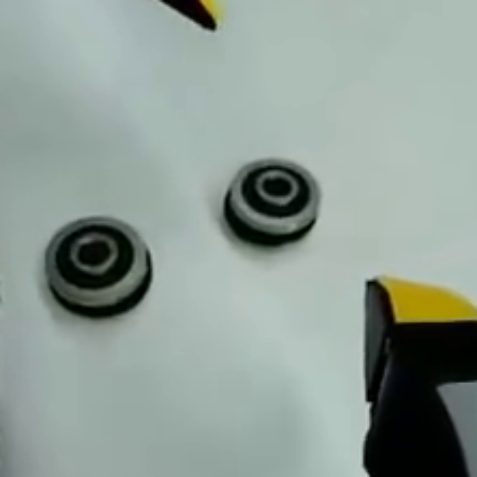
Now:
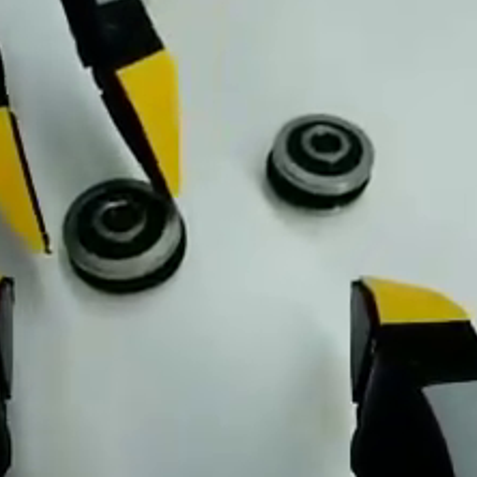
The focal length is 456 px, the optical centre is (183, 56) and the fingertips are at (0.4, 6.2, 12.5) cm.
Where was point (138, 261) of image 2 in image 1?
[110, 291]
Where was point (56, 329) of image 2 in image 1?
[36, 347]
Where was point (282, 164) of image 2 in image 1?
[237, 206]
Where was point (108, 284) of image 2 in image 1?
[83, 310]
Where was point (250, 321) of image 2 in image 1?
[210, 342]
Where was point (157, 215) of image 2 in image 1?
[127, 251]
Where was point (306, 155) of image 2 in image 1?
[259, 198]
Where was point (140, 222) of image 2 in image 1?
[112, 256]
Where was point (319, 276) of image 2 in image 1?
[273, 303]
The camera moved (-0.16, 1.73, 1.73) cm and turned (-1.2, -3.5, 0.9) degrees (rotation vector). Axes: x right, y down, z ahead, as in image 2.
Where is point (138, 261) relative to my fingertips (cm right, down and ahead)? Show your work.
Match in image 1: (110, 291)
Lens distortion: too large to triangulate
Estimated depth ≈ 13.7 cm
Right of the camera ≈ -1.5 cm
Down from the camera ≈ 6.6 cm
From the fingertips = (right, down, depth) − fingertips = (-1.5, 6.6, 13.7) − (0.4, 6.2, 12.5) = (-1.9, 0.4, 1.2) cm
Would closing now pinch that exact spot? maybe
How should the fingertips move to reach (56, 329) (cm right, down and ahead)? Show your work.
Match in image 1: (36, 347)
Lens distortion: too large to triangulate
Estimated depth ≈ 13.1 cm
Right of the camera ≈ -4.3 cm
Down from the camera ≈ 9.3 cm
From the fingertips = (right, down, depth) − fingertips = (-4.3, 9.3, 13.1) − (0.4, 6.2, 12.5) = (-4.7, 3.1, 0.6) cm
Would closing now pinch that exact spot? no
